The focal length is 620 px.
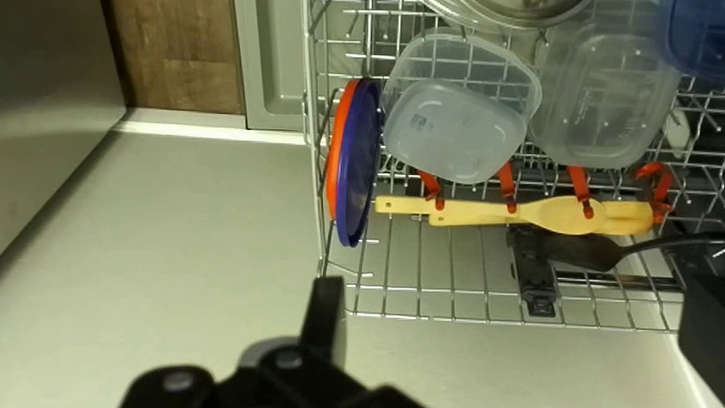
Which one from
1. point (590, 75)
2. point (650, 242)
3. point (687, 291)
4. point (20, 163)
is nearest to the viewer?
point (687, 291)

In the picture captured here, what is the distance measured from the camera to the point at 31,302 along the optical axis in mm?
889

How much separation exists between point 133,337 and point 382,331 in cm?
33.1

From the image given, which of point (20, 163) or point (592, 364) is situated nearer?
point (592, 364)

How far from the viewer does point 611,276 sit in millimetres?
772

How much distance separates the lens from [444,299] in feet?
2.596

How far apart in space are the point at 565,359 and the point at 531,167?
0.253m

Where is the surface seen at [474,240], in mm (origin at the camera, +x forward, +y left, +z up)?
(848, -155, -51)

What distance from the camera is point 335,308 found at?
0.449ft

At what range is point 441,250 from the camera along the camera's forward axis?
0.845 meters

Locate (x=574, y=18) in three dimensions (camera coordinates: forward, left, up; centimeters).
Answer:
(60.9, -20.8, 18.1)

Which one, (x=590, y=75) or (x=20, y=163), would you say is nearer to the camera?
(x=590, y=75)

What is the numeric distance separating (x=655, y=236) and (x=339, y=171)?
1.415 ft

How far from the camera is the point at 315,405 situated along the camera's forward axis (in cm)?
9.9

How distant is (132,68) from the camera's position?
1.442 meters

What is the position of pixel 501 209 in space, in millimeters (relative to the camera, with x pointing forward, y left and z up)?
(761, -171, -7)

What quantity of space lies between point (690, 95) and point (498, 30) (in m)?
0.233

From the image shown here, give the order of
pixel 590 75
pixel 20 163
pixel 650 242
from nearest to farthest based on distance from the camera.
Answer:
pixel 590 75 < pixel 650 242 < pixel 20 163

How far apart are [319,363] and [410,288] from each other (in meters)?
0.673

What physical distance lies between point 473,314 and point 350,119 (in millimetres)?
301

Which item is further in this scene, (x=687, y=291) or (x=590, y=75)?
(x=590, y=75)

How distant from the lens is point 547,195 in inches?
30.24

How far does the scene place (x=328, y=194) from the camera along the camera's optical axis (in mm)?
647
